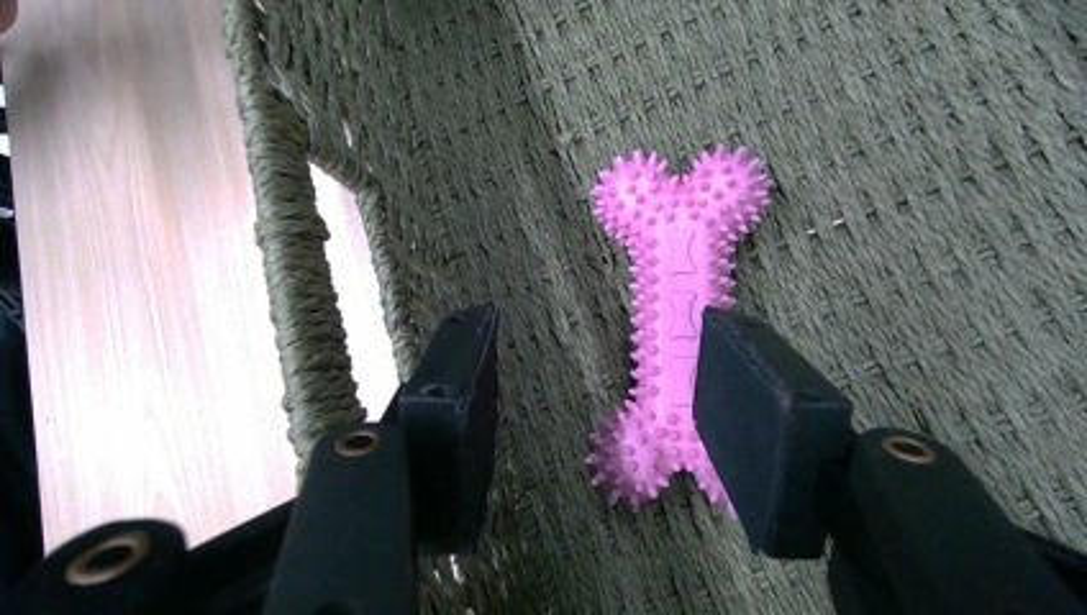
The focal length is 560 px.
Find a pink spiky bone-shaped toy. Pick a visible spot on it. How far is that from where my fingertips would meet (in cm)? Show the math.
Where the fingertips would meet: pixel (586, 339), depth ≈ 11.2 cm
Pink spiky bone-shaped toy: pixel (678, 219), depth ≈ 17.8 cm
Ahead = object depth - fingertip depth = 17.8 - 11.2 = 6.6 cm
Right of the fingertips ≈ 3.4 cm
Down from the fingertips ≈ -3.5 cm
Total distance = √(ahead² + right² + down²) = √(6.6² + 3.4² + (-3.5)²) = 8.2 cm
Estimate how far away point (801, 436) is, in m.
0.07
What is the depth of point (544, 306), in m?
0.21
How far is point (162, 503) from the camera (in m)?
0.25
